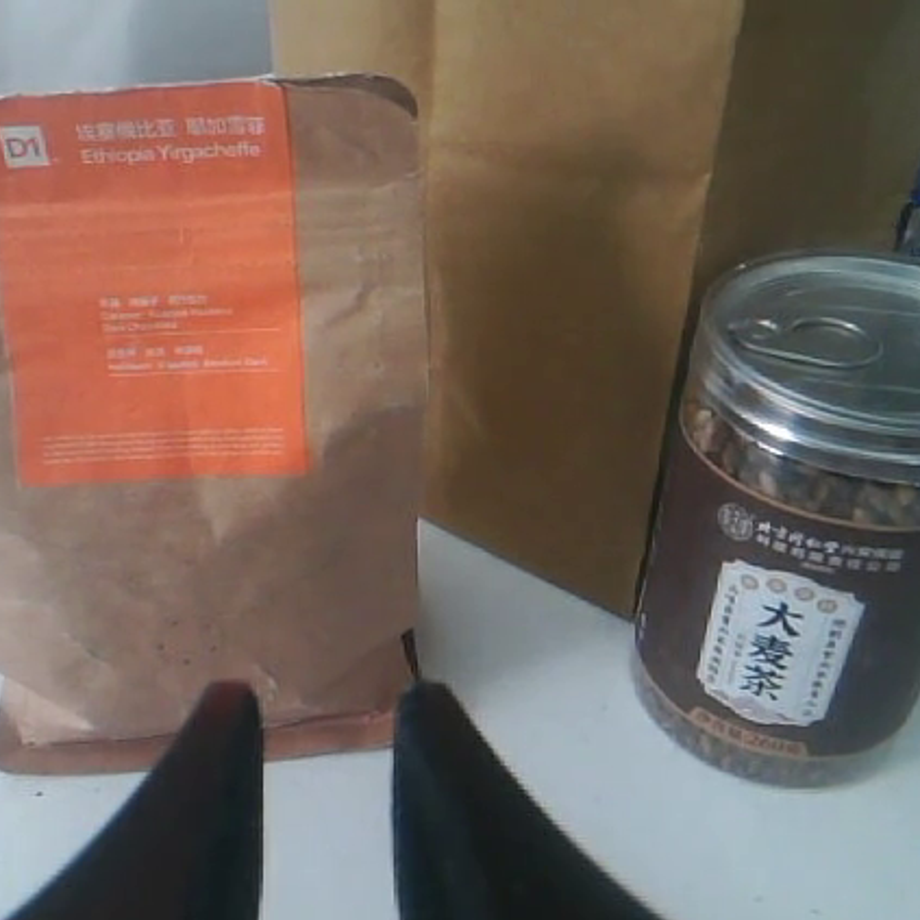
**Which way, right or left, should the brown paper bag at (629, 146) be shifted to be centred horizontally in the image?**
Left

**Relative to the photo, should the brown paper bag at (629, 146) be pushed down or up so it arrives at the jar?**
Down

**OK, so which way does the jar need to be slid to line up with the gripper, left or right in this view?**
Left

